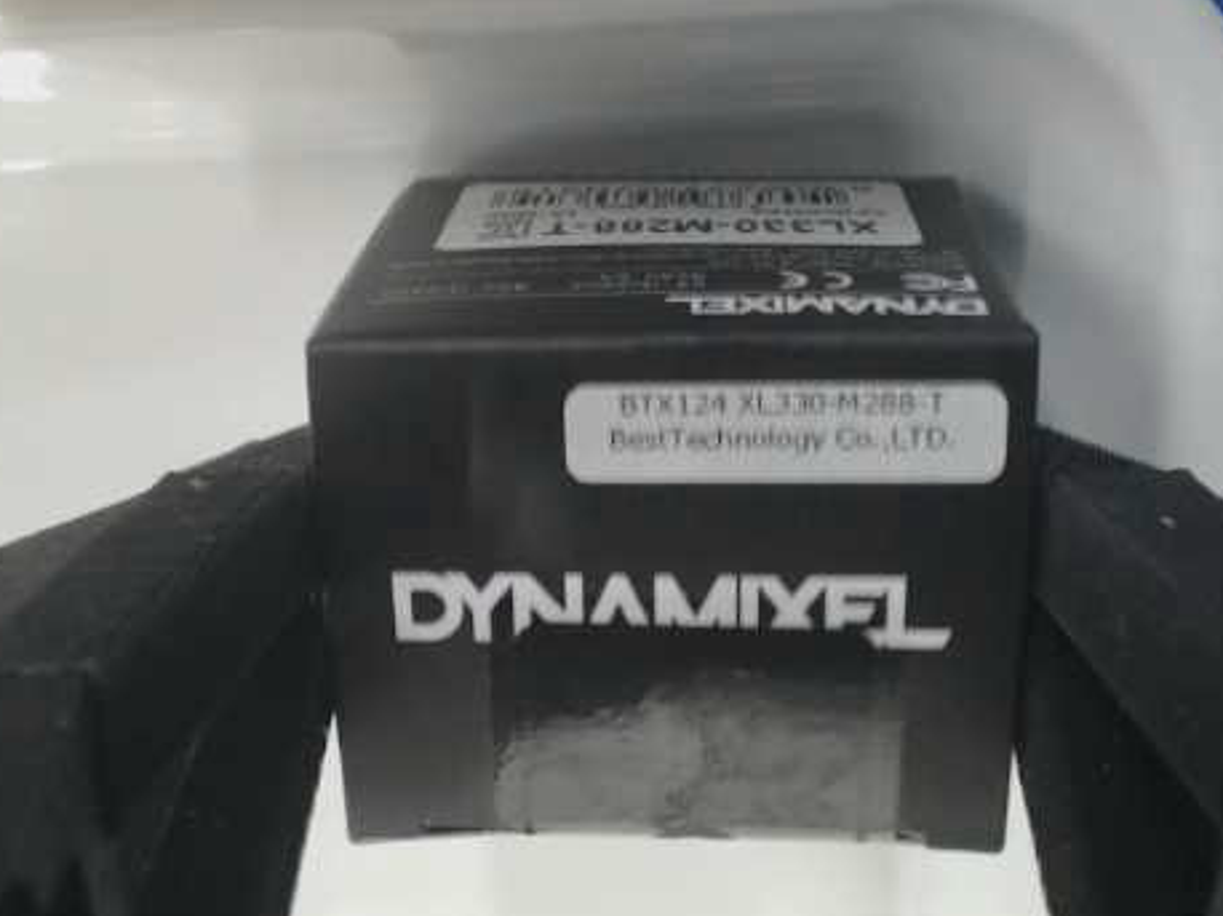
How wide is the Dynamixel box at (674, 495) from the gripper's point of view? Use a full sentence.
A grasp on the Dynamixel box at (674, 495) requires a jaw opening of about 2.1 in.

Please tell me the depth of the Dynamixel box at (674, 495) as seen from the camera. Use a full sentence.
The Dynamixel box at (674, 495) lies at roughly 5.2 in from the camera.

